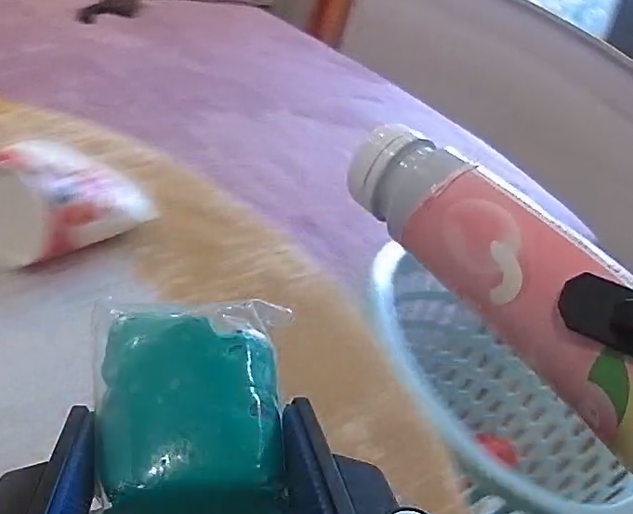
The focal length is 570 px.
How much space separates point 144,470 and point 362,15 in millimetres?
2460

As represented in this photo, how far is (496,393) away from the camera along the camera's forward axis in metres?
0.517

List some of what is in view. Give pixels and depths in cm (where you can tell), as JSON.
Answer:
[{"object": "purple cover", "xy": [101, 62], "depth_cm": 99.3}, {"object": "light blue mesh basket", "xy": [501, 406]}, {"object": "bottle", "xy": [520, 285], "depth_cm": 18.4}, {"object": "tipped paper cup", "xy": [55, 216], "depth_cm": 22.5}]

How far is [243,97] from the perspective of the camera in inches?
41.66

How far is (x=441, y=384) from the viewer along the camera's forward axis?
534mm

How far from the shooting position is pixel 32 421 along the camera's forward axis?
0.185 metres

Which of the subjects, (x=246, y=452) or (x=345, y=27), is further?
(x=345, y=27)

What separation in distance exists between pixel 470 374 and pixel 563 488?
144 millimetres

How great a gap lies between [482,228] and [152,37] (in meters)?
1.204

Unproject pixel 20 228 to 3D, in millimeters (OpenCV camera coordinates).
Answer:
(-128, -14, 227)

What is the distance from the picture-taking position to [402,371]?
0.964ft

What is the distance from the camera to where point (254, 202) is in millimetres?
748

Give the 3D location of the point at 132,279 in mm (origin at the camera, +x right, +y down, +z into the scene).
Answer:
(-87, 10, 262)

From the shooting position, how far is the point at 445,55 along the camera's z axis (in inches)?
81.46

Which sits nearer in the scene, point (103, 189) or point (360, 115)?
point (103, 189)

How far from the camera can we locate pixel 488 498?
28.6 centimetres

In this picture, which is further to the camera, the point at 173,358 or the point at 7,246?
the point at 7,246

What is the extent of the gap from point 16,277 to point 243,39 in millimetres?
1340
